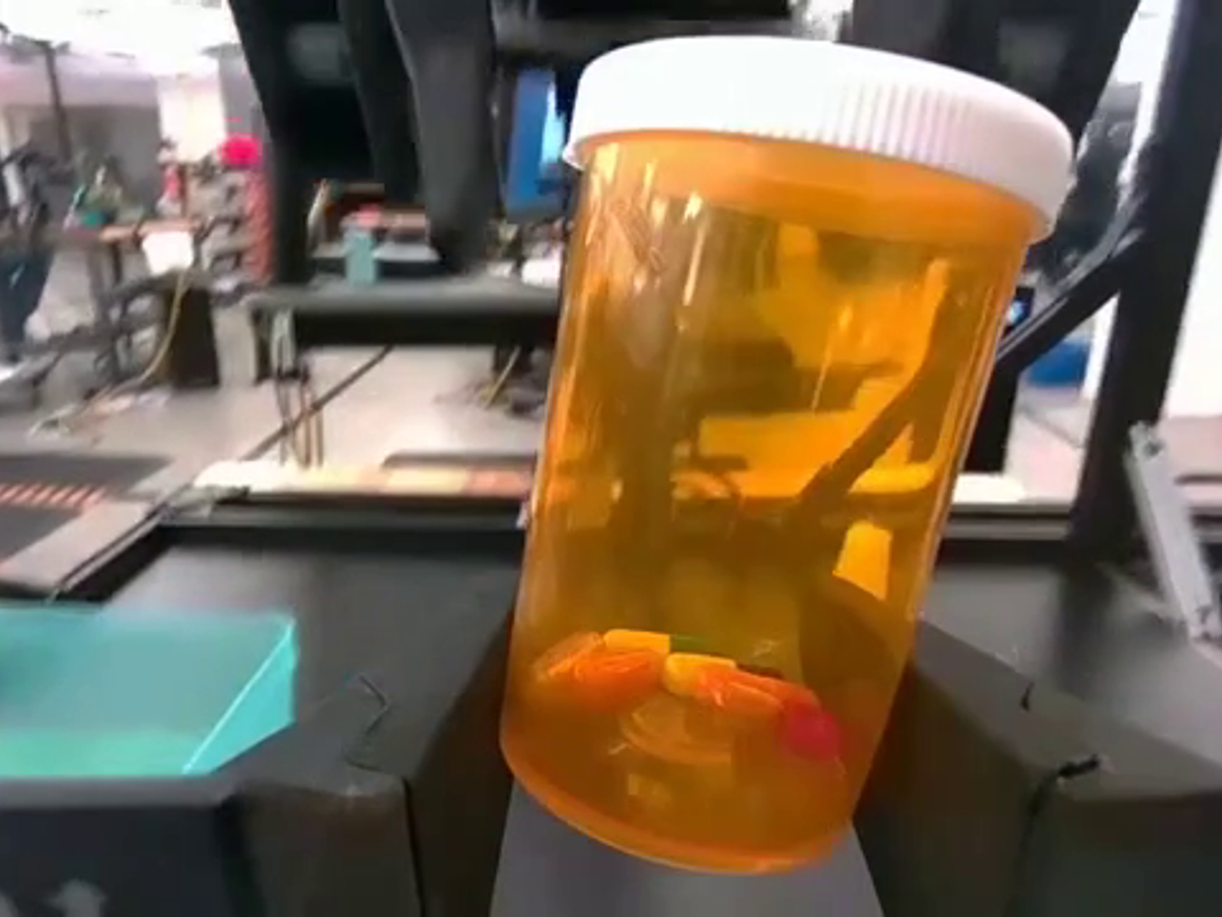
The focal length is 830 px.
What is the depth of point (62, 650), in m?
0.402
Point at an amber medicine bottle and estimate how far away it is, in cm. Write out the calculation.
Position in the image: (765, 436)
Edges: (549, 404), (950, 500)
Size in the image = sqrt((950 - 549)^2 + (500 - 404)^2) = 412 px
True size ≈ 3.7 cm
Distance from the camera = focal length * true size / size in the image = 830 * 3.7 / 412 = 7.5 cm
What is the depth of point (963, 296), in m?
0.067
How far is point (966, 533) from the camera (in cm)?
62.0
